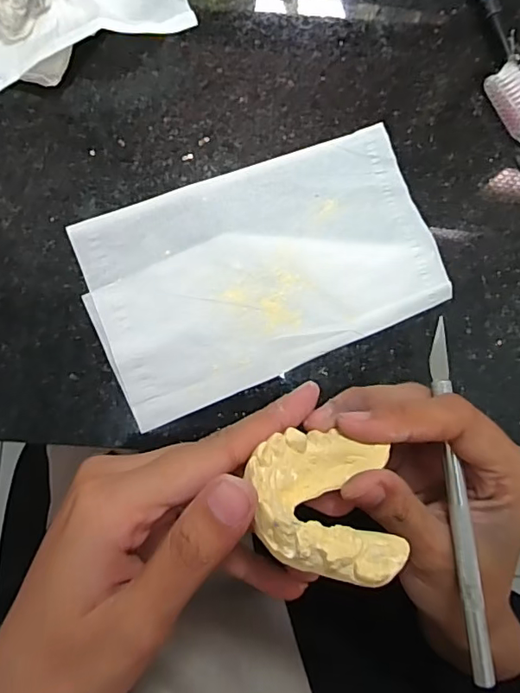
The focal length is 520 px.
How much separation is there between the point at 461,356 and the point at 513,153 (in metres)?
0.116

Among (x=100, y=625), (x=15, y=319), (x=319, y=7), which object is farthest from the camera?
(x=319, y=7)

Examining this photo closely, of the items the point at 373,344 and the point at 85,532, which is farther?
the point at 373,344

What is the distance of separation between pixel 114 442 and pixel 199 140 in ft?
0.519

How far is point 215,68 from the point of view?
0.271 metres

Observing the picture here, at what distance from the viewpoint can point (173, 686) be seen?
252 millimetres

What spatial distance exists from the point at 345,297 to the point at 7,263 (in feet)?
0.548

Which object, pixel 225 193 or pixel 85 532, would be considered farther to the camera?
pixel 225 193

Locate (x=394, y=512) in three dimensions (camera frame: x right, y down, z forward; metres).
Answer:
(0.049, 0.061, 0.189)

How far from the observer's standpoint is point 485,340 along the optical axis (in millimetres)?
273

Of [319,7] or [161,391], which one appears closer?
[161,391]

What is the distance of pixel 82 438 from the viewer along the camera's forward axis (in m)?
0.248

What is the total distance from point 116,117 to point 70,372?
130mm

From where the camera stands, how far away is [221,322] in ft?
0.849

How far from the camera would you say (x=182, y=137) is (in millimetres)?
266

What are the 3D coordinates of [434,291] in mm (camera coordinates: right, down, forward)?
(90, -28, 269)

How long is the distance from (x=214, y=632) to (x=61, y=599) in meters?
0.153

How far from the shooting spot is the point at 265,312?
26.1 centimetres

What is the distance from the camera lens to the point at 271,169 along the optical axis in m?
0.268

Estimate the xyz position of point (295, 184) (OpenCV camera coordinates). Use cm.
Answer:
(1.9, -8.4, 26.8)

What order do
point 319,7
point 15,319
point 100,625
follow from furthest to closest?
point 319,7, point 15,319, point 100,625

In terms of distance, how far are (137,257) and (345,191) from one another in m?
0.112

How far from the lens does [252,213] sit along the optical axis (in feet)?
0.861
